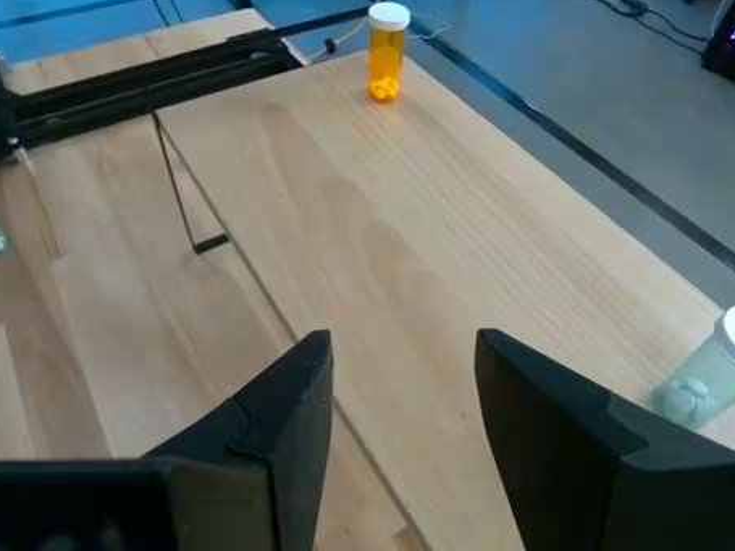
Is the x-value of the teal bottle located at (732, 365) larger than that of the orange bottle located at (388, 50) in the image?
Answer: Yes
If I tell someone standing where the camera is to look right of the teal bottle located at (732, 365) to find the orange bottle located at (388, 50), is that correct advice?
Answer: No
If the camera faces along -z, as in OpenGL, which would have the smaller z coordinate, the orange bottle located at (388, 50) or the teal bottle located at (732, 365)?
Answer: The orange bottle
